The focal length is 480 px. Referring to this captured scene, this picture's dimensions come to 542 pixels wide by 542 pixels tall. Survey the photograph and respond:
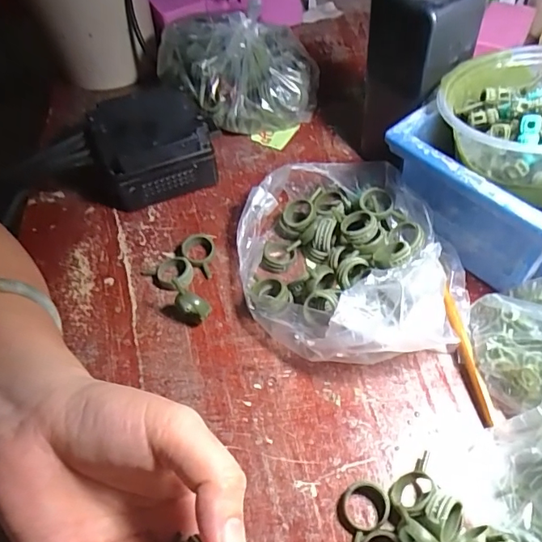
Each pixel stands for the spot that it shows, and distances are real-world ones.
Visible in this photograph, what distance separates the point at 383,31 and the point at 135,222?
0.218 metres

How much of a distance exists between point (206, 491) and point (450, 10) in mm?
284

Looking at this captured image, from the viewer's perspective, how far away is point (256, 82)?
16.04 inches

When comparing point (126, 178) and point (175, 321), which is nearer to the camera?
point (175, 321)

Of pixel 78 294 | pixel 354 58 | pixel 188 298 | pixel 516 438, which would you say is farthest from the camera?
pixel 354 58

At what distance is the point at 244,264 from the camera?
1.068ft

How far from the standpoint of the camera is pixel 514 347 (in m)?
0.254

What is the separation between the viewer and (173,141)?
0.350 metres

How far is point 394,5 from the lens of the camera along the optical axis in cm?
28.6

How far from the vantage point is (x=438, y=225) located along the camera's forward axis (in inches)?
12.35

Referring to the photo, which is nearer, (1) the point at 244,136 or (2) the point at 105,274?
(2) the point at 105,274

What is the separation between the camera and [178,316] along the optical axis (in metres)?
0.319

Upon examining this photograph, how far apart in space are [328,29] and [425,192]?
0.994ft

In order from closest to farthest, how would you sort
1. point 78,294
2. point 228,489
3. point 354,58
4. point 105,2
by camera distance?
point 228,489 < point 78,294 < point 105,2 < point 354,58

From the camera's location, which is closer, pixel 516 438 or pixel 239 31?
pixel 516 438

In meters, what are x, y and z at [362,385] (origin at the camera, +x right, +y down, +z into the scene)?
(0.054, 0.068, 0.279)

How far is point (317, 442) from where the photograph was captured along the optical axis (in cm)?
26.1

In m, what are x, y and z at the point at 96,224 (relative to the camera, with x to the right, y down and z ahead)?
(-0.131, -0.034, 0.375)

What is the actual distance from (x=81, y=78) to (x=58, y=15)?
0.057 m

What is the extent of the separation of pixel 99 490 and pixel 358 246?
0.197m

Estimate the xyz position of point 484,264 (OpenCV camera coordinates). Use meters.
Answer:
(0.138, -0.004, 0.302)

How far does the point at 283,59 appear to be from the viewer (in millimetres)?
408

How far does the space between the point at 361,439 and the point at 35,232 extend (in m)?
0.282
